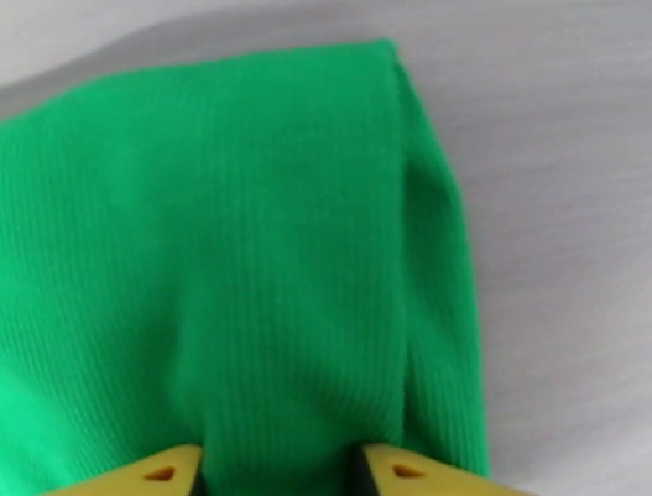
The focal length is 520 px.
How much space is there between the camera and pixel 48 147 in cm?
8.5

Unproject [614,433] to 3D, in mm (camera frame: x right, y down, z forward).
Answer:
(63, 41, 94)

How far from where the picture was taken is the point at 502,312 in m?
0.09

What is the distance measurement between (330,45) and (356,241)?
3.4cm

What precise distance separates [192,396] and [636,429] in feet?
0.31

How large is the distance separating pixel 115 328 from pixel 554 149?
8.6 centimetres

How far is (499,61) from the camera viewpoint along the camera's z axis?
0.09 metres

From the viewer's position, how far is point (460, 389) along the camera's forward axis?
89 millimetres

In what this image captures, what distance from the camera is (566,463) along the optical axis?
3.76 inches

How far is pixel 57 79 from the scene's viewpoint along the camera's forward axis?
9.2 cm

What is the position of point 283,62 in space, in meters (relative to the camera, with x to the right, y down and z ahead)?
(-0.007, -0.031, 0.083)

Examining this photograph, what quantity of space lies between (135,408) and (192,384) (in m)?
0.01

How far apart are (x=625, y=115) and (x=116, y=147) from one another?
94 mm

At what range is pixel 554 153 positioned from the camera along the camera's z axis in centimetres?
8.6

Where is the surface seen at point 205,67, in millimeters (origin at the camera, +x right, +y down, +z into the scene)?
(-21, -31, 85)

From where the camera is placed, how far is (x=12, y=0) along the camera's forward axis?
3.52 inches

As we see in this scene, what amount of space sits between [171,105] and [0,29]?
0.05m

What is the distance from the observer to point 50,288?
0.286 feet
